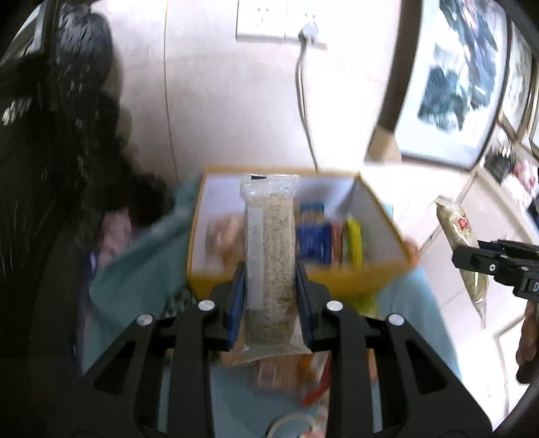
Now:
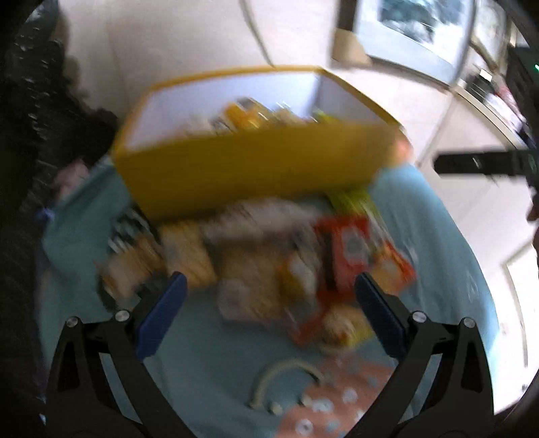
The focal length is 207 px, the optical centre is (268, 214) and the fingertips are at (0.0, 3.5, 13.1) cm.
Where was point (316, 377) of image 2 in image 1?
[311, 426]
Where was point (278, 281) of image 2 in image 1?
[299, 369]
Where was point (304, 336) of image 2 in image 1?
[309, 401]
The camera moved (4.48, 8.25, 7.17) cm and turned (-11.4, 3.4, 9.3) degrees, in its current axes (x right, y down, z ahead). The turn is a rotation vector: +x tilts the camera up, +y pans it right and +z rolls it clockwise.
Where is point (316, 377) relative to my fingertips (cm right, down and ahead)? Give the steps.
Match in image 1: (311, 426)
Lens distortion: too large to triangulate
Estimated depth ≈ 14.2 cm
Right of the camera ≈ 4.4 cm
Down from the camera ≈ 14.9 cm
From the fingertips = (right, down, depth) - fingertips = (4.4, 14.9, 14.2) - (0.0, 3.5, 13.1) = (4.4, 11.4, 1.1) cm
Between the fingers? no
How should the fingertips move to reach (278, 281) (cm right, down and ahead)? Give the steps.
Match in image 1: (299, 369)
Lens distortion: too large to triangulate
Estimated depth ≈ 17.2 cm
Right of the camera ≈ 0.9 cm
Down from the camera ≈ 5.8 cm
From the fingertips = (right, down, depth) - fingertips = (0.9, 5.8, 17.2) - (0.0, 3.5, 13.1) = (0.9, 2.3, 4.1) cm
Between the fingers? no
